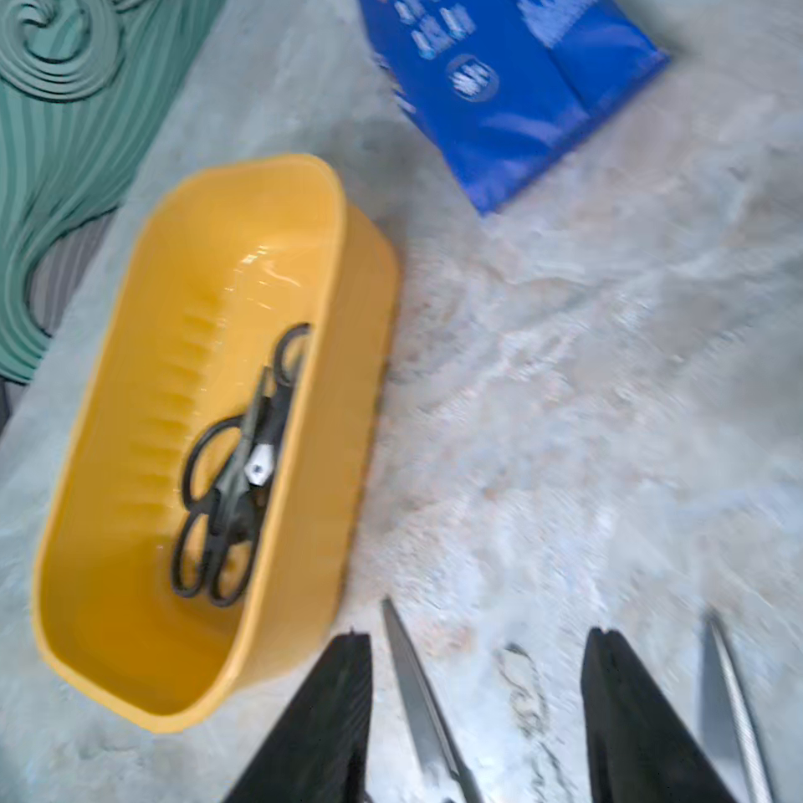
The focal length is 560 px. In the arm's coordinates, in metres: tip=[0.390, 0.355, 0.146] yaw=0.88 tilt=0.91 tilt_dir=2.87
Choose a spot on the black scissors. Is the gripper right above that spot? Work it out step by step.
Black scissors: at (230, 509)
Going straight down, the gripper lands at: (638, 605)
Error right in the picture ≈ -0.206 m
Error up in the picture ≈ 0.037 m
Picture right, in the arm's axes = (cos(yaw), sin(yaw)) = (cos(0.88), sin(0.88)) = (0.637, 0.771)
Picture up, in the arm's axes = (-sin(yaw), cos(yaw)) = (-0.771, 0.637)
Move = error right × picture right + error up × picture up = -0.206 × (0.637, 0.771) + 0.037 × (-0.771, 0.637) = (-0.160, -0.135) m
New position = tip + move = (0.390, 0.355) + (-0.160, -0.135) = (0.230, 0.220) m
Distance to move = √((-0.160)² + (-0.135)²) = 0.209 m
Lined up (within 0.02 m)? 0.209 ≥ 0.02, so no
